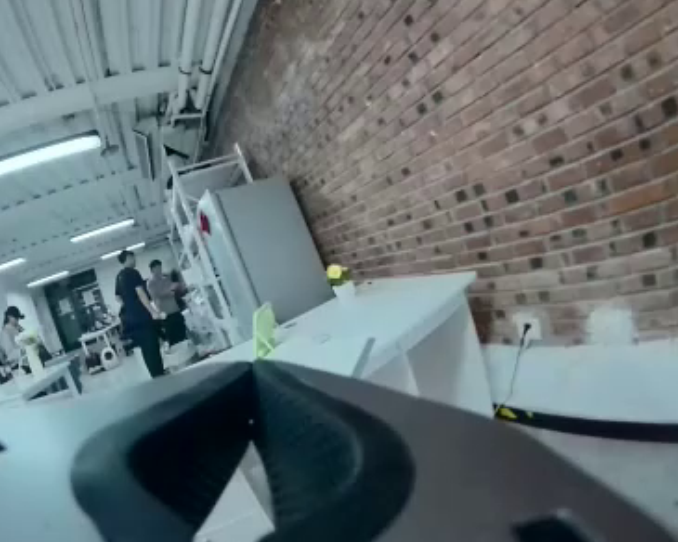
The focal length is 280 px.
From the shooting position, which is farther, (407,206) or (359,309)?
(407,206)

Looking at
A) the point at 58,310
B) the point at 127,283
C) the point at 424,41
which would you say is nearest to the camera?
the point at 424,41

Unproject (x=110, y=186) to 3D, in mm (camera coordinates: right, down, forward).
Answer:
(-3256, -1148, 3040)

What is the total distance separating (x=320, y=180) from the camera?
162.6 cm

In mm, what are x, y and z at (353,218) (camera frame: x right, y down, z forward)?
(87, -286, 1555)

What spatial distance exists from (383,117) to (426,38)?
1.222 feet

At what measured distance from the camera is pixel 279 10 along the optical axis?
1.178 m

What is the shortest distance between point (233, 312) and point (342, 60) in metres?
1.763

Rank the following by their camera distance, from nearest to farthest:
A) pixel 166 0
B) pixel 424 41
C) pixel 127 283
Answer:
pixel 424 41
pixel 166 0
pixel 127 283

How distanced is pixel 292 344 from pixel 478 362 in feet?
2.262

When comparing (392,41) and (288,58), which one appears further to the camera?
(288,58)

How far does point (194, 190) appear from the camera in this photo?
6.682ft

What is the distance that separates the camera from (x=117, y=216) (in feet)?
12.326

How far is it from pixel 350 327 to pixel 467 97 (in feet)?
2.825

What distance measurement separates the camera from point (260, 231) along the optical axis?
1615 mm

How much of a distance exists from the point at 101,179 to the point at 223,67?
8.448 ft

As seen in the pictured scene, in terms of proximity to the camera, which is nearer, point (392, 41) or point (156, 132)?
point (392, 41)

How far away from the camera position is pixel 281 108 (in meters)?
1.590

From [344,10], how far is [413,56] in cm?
42.6

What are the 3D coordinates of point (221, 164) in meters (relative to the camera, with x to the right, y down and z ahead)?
(-0.934, -0.870, 2.043)

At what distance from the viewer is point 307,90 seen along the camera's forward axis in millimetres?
1364

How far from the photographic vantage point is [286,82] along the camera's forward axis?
144.6 centimetres

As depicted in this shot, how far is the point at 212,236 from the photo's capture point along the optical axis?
1.671 m
